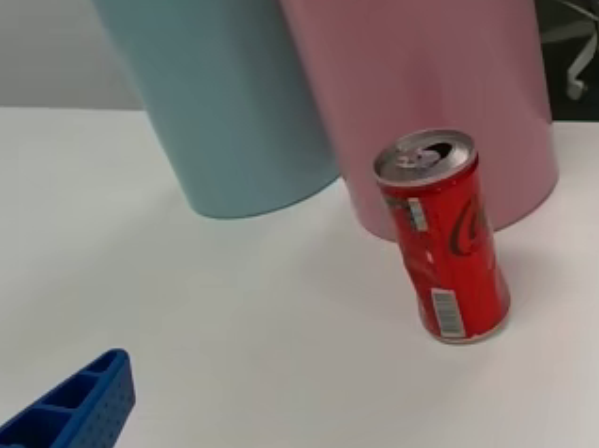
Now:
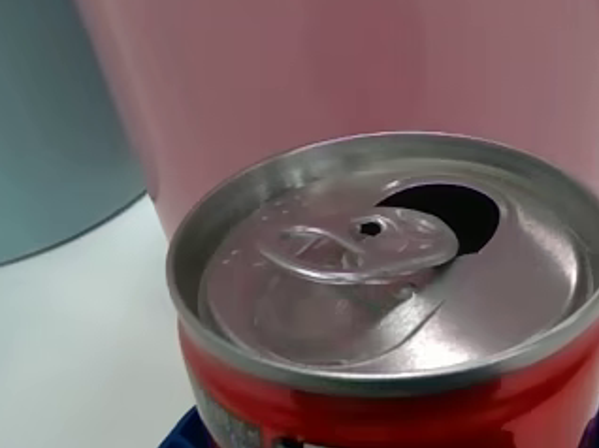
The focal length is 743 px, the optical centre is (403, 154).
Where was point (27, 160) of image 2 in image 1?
[284, 159]
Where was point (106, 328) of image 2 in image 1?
[321, 230]
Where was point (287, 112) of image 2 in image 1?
[385, 116]
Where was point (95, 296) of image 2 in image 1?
[315, 219]
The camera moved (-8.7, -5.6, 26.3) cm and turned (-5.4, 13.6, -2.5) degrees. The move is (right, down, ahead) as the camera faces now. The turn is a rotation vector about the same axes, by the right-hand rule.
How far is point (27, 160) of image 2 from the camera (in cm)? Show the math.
Match in image 1: (284, 159)
Lens distortion: small
With the camera's turn undone = (284, 159) rotated by (5.4, -13.6, 2.5) degrees = (93, 77)
Parallax in y = 77 − 160 = -83 px
Pixels from centre = 77 − 154 = -77 px
Depth = (focal length × move down − pixels from centre × move ahead) / parallax = (743 × (-5.6) − (-77) × 26.3) / (-83) = (-4160.8 − (-2025.1)) / (-83) = -2135.7 / (-83) = 25.7 cm
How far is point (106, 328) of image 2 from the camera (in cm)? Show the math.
Match in image 1: (321, 230)
Lens distortion: small
With the camera's turn undone = (321, 230) rotated by (5.4, -13.6, 2.5) degrees = (133, 154)
Parallax in y = 154 − 328 = -174 px
Pixels from centre = 154 − 154 = 0 px
Depth = (focal length × move down − pixels from centre × move ahead) / parallax = (743 × (-5.6) − 0 × 26.3) / (-174) = (-4160.8 − 0) / (-174) = -4160.8 / (-174) = 23.9 cm
